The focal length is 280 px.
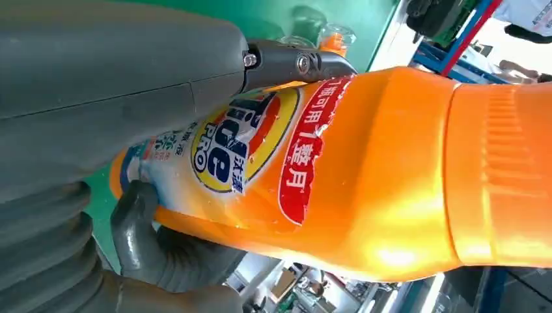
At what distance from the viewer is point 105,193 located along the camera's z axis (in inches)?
12.78

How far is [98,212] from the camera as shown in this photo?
33.6 centimetres

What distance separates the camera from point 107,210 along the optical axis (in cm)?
34.1
